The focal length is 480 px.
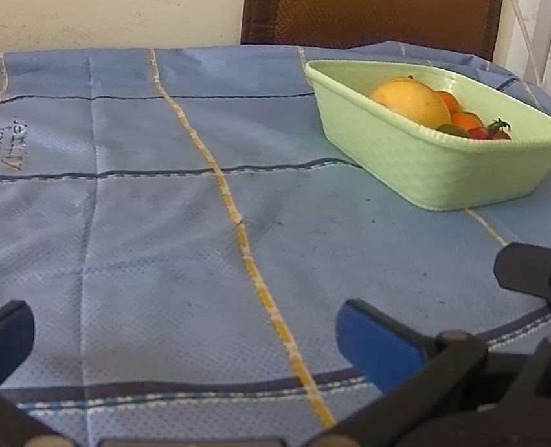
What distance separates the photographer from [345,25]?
534mm

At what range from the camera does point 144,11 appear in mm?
467

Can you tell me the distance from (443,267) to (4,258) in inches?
8.55

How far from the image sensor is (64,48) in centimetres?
45.8

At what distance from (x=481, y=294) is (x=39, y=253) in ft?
0.709

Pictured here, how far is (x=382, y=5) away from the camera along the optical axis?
0.535 metres

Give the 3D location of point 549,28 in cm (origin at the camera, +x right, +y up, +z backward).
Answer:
(43.1, 28.1, -60.5)

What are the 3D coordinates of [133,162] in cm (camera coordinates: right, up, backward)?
(-8.9, 3.9, -29.3)

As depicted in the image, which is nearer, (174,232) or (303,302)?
(303,302)

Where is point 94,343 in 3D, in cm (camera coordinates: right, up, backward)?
(-6.6, -4.6, -16.7)

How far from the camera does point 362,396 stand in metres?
0.169

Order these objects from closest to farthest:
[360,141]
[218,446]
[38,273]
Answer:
[218,446] < [38,273] < [360,141]

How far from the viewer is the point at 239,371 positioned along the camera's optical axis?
17.0 cm

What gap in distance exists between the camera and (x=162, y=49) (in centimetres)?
48.4

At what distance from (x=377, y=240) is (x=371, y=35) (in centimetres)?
38.5

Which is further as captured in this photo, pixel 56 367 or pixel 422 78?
pixel 422 78

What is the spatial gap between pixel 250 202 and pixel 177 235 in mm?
54

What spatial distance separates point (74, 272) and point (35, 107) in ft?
0.743

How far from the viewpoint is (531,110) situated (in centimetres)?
35.6

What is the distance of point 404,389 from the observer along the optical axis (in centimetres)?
7.9

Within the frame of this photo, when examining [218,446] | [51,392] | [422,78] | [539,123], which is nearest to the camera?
[218,446]

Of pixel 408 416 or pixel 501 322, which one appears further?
pixel 501 322

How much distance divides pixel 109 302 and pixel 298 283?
0.084 metres
